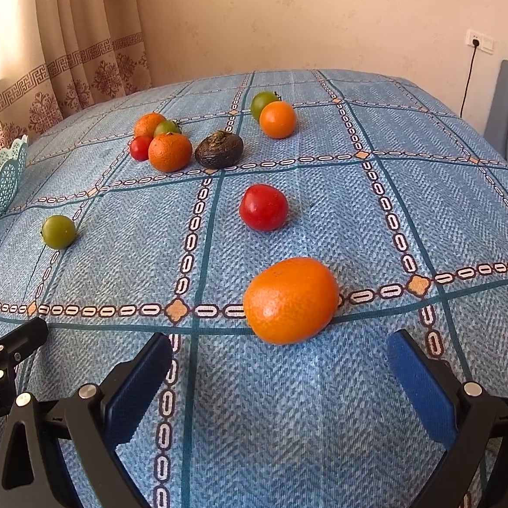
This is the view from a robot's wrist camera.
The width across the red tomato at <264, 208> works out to 0.027m.
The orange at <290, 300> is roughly 0.040m across.
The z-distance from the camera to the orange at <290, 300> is 0.102m.
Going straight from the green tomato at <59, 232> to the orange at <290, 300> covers 0.182m.
